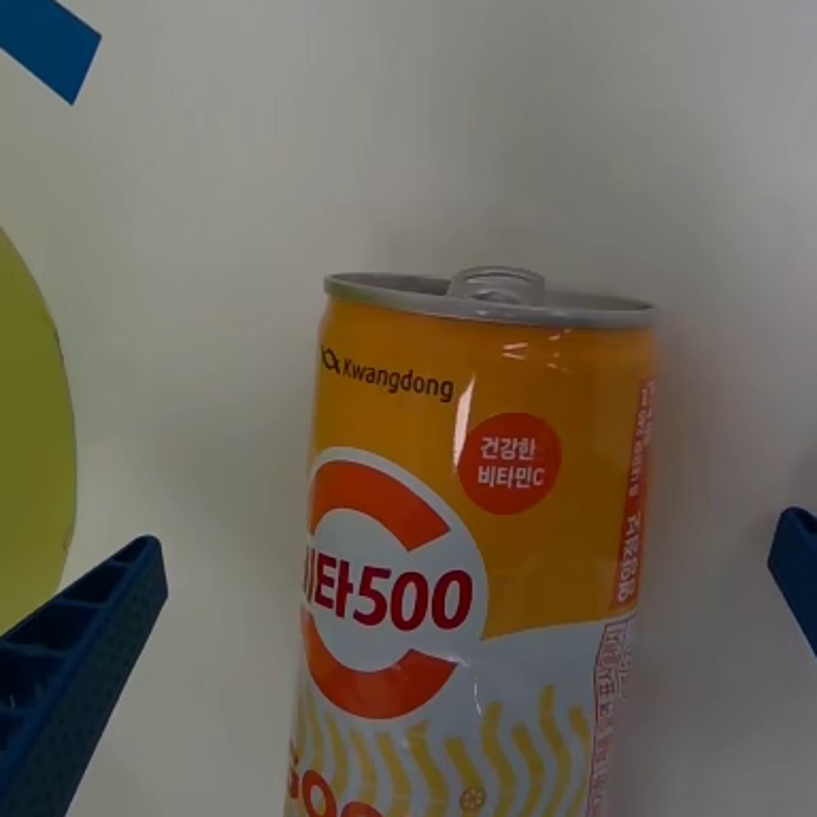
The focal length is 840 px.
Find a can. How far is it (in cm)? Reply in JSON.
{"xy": [477, 494], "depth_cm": 10.6}
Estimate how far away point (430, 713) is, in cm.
10.9
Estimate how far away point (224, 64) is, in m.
0.182
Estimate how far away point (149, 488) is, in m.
0.196
